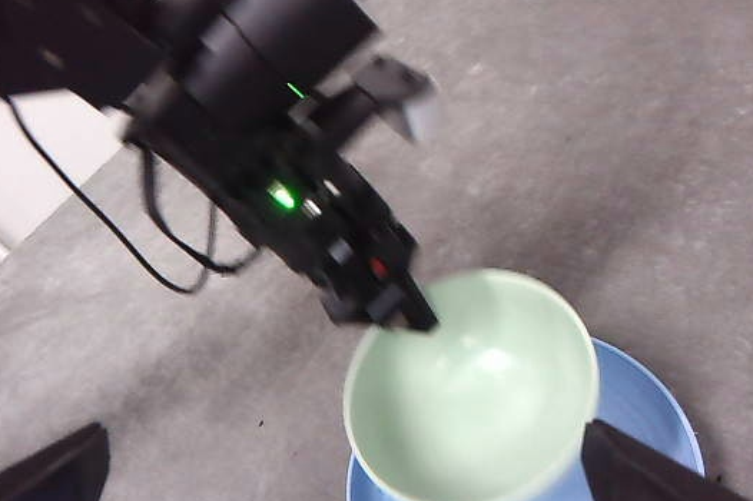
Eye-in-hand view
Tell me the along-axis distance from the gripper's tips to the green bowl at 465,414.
20.5 centimetres
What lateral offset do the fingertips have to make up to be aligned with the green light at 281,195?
2.9 centimetres left
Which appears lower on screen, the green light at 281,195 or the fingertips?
The fingertips
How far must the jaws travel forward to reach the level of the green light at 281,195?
17.8 centimetres
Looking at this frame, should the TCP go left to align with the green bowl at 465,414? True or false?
False
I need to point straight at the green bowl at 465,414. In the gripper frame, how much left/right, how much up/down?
6.7 centimetres right, then 12.4 centimetres down
